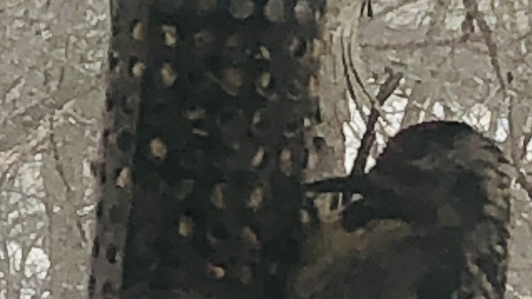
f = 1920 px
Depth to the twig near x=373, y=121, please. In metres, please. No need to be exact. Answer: 1.8
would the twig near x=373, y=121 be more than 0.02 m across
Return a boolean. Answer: false
